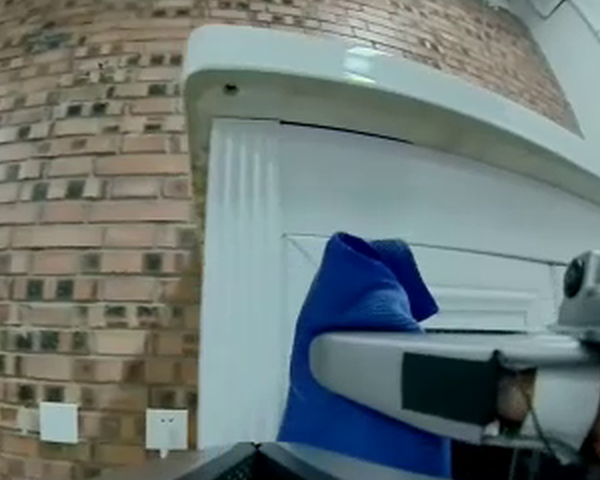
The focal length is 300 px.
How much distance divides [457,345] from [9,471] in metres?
0.879

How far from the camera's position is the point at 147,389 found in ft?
1.702

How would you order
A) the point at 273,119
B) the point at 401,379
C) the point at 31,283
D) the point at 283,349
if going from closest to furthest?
1. the point at 401,379
2. the point at 283,349
3. the point at 273,119
4. the point at 31,283

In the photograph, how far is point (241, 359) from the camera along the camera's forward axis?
0.561ft

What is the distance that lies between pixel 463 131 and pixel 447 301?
0.142 metres

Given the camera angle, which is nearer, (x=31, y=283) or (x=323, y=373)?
(x=323, y=373)

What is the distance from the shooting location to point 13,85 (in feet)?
2.104

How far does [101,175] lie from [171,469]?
750 mm

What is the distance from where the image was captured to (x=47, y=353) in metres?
0.478

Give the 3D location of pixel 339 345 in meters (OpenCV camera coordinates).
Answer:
(0.016, 0.041, 0.116)

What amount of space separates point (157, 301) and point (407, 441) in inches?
23.38

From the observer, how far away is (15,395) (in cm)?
42.4

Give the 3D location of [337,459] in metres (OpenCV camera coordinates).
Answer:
(0.015, 0.071, 0.085)

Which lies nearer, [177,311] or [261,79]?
[261,79]

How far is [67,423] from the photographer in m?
0.443

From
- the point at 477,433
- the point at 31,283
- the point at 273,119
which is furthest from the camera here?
the point at 31,283

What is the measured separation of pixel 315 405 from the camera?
4.61 inches

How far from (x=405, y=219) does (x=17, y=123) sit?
0.983m

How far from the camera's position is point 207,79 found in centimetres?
18.6

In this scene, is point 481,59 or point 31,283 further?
point 481,59

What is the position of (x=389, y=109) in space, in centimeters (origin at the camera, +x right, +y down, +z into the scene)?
(6.8, -9.9, 22.6)

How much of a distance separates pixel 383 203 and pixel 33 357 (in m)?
0.730

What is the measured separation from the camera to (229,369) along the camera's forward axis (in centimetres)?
16.7
